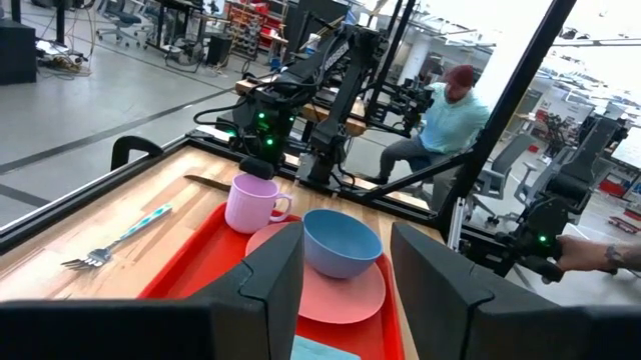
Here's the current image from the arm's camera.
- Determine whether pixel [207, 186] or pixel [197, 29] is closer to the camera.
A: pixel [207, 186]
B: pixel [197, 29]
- A: pixel [207, 186]
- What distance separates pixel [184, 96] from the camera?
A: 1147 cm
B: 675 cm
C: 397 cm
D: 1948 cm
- C: 397 cm
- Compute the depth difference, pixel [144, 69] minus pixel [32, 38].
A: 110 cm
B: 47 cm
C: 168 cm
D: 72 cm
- C: 168 cm
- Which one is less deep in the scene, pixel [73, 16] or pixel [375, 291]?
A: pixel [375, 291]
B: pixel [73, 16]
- A: pixel [375, 291]
